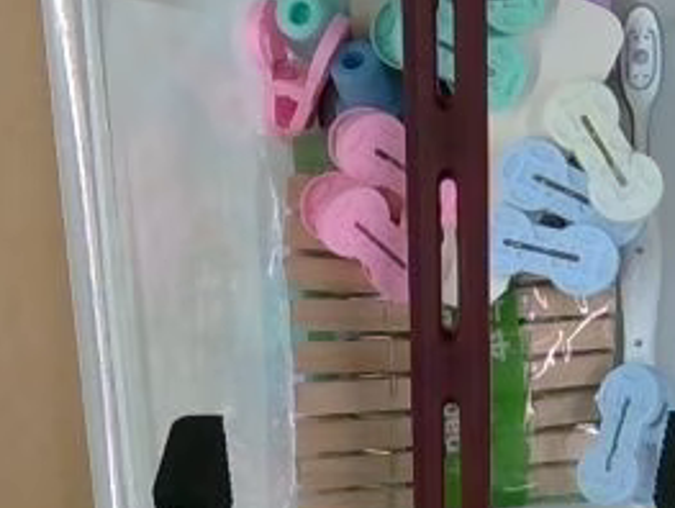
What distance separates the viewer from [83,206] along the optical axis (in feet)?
0.847

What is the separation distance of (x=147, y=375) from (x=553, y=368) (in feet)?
0.547

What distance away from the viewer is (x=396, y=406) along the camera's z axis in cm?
36.8

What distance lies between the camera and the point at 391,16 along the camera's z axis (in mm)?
367

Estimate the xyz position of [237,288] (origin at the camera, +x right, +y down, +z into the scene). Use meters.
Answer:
(-0.037, 0.013, 0.377)

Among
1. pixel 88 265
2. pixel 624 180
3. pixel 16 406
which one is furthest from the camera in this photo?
pixel 16 406

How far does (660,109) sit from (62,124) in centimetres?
21.4

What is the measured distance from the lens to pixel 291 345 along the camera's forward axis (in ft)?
1.225

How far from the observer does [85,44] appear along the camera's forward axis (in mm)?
258

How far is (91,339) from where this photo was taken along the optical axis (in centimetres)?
26.4

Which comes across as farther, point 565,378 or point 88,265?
point 565,378

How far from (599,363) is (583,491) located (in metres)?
0.049

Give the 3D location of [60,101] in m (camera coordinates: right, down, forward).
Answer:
(-0.068, -0.037, 0.255)

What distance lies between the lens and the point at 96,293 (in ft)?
0.861

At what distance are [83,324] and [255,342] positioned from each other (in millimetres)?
123

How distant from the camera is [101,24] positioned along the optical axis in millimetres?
262

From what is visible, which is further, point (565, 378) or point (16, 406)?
point (16, 406)
